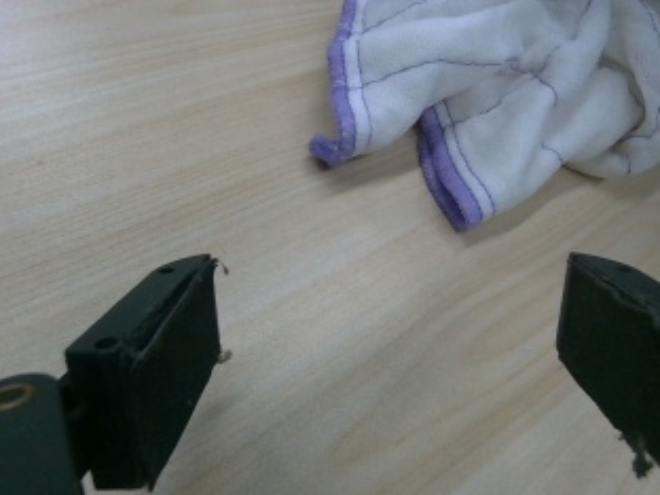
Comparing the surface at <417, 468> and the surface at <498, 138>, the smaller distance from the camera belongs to the surface at <417, 468>.
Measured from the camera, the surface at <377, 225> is 152mm away.
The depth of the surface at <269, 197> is 150mm.
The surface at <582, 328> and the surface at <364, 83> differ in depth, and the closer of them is the surface at <582, 328>.
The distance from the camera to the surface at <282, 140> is 164mm.
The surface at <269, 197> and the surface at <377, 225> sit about 36mm from each other.
